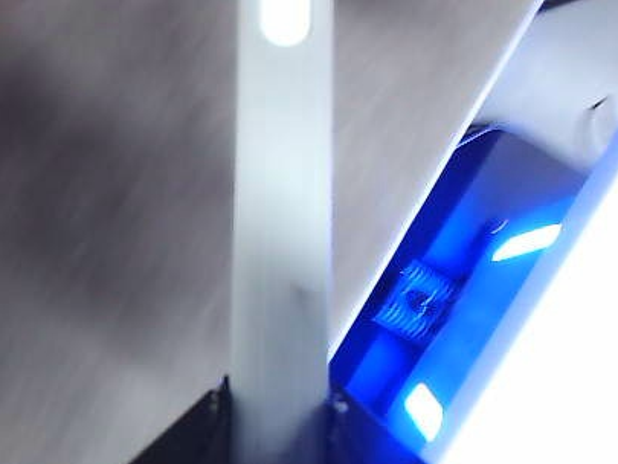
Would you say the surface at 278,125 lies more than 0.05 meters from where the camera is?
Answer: yes
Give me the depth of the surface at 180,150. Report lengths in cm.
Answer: The camera is 22.7 centimeters from the surface at 180,150.
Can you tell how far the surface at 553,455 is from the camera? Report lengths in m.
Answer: The surface at 553,455 sits about 0.239 meters away.
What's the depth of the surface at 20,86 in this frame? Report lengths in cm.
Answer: 22.4 centimeters from the camera.
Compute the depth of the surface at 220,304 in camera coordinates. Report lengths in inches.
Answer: 8.9 inches or so.
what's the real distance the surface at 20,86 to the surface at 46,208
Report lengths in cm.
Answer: Roughly 4.0 centimeters.
